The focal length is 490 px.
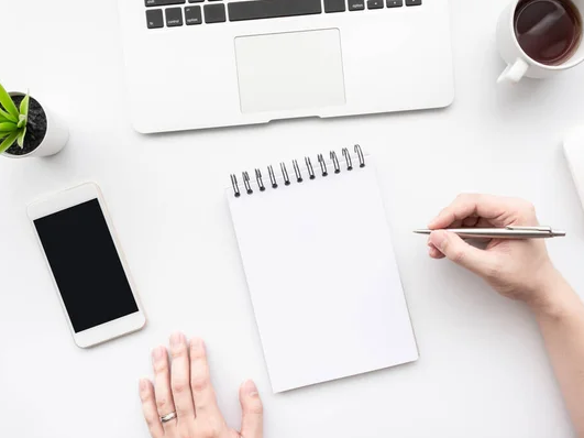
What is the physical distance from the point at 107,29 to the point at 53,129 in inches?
5.8

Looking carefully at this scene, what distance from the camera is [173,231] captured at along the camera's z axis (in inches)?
25.2

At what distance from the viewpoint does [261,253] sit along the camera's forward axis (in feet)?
2.07

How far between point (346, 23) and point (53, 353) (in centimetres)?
56

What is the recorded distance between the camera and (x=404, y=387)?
25.3 inches

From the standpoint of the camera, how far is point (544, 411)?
0.64 m

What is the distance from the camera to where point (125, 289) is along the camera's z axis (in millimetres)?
636

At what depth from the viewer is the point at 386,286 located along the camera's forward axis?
633 millimetres

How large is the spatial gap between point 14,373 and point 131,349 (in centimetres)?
16

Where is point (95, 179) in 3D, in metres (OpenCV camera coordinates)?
(-0.25, -0.05, 0.64)

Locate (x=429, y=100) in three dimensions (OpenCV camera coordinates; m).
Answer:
(0.17, -0.15, 0.62)

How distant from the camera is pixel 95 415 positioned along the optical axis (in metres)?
0.65

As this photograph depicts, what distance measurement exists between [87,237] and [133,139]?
0.45ft

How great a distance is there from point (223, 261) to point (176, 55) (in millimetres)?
260

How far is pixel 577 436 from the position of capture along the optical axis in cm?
63

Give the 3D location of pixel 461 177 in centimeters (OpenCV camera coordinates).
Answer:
(22, -5, 64)

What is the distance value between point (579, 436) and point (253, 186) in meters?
0.53

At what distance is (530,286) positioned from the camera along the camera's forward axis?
59 cm
